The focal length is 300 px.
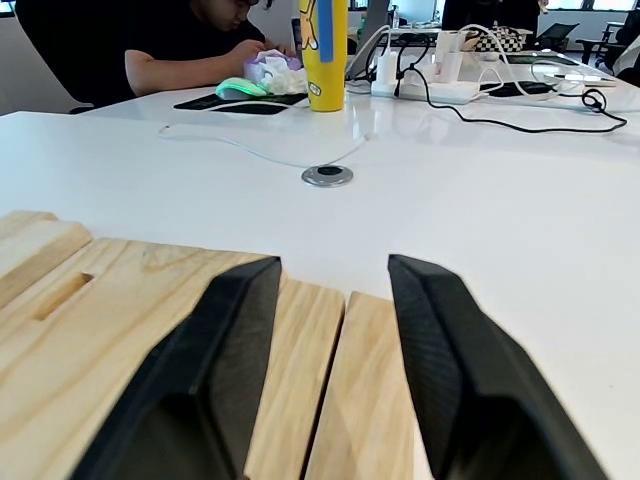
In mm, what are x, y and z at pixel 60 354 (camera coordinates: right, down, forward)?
(-117, 44, 134)

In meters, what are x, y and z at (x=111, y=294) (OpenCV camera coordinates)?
(-0.115, 0.022, 0.163)

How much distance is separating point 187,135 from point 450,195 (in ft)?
1.320

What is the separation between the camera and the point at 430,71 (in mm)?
641

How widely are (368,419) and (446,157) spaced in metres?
0.344

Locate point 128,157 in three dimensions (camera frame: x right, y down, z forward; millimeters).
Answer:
(-260, -128, 402)

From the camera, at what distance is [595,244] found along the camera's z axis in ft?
0.732

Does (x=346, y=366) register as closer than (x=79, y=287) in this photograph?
Yes

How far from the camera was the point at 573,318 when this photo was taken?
17.0cm

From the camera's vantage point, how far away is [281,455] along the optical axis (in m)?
0.103

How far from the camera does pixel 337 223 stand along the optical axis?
0.847 feet

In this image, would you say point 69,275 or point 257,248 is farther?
point 257,248

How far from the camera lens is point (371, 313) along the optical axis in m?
0.151

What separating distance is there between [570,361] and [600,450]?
0.141 feet

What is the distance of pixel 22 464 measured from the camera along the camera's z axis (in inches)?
3.88

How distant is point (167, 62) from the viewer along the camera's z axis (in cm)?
81.4

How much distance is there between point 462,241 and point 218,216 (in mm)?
206

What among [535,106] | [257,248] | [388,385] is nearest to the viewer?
[388,385]

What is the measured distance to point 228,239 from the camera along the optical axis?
0.243m

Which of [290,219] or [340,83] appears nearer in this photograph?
[290,219]

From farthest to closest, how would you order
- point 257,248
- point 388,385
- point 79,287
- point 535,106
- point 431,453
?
point 535,106 > point 257,248 > point 79,287 > point 388,385 > point 431,453

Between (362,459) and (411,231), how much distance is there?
0.581ft

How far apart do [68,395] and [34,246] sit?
12.3cm
